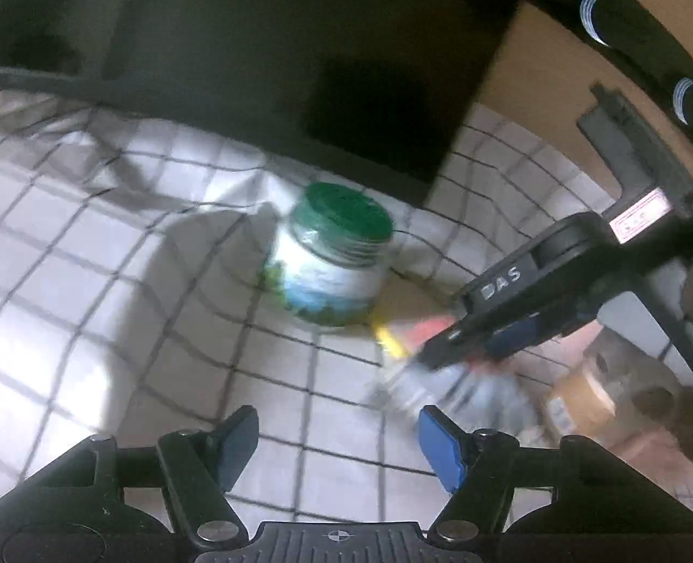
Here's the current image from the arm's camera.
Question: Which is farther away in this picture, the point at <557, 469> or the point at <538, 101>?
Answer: point at <538, 101>

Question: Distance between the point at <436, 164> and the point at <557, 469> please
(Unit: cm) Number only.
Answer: 23.9

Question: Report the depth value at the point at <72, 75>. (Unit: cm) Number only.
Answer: 23.8

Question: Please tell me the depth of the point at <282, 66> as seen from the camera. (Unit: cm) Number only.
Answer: 24.6

